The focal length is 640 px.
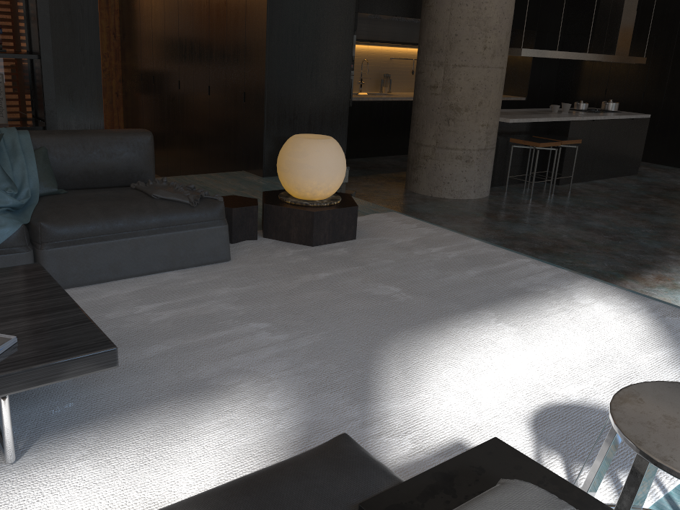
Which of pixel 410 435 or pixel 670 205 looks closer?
pixel 410 435

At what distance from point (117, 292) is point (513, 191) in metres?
6.34

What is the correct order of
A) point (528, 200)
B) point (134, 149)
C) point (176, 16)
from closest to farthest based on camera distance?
point (134, 149) → point (176, 16) → point (528, 200)

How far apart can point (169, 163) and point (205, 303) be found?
5.04 meters

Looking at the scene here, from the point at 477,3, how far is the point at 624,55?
3.72m

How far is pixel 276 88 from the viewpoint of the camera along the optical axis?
19.3 feet

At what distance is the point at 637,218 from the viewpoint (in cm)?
736

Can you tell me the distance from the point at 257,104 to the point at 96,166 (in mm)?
2590

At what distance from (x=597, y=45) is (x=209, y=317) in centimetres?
878

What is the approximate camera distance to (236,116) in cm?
629

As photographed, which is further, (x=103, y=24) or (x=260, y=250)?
(x=103, y=24)

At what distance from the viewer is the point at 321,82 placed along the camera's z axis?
6.18 metres

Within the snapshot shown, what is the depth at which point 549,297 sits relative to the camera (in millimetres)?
3468

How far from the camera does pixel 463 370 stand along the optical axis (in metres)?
2.60

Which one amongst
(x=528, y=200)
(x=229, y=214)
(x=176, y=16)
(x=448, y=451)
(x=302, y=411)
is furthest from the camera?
(x=528, y=200)

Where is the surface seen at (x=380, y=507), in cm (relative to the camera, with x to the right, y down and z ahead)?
(8, 48, 123)

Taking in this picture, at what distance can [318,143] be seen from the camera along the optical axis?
406cm

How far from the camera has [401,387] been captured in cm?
244

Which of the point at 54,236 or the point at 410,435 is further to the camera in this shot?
the point at 54,236

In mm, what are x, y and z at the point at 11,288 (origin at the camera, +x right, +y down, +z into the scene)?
(-1194, 123, 2314)

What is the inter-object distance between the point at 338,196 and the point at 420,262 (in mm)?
825

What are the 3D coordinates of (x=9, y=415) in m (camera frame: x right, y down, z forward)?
(-0.94, 0.45, 1.81)

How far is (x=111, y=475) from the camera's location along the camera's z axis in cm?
185
